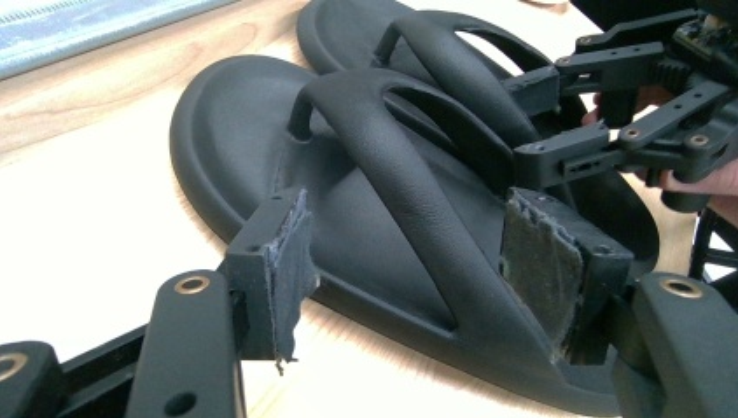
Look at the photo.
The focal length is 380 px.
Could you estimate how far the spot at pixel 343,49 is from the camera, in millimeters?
Looks like 244 mm.
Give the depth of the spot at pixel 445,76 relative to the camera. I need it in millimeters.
Around 205 mm.
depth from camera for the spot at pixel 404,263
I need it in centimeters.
Looks like 18.3 cm.
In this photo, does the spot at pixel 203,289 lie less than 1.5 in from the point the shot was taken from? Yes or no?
no
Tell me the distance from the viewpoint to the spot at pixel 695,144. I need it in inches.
6.1 in from the camera.
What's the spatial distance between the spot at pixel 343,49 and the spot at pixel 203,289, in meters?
About 0.212 m apart.
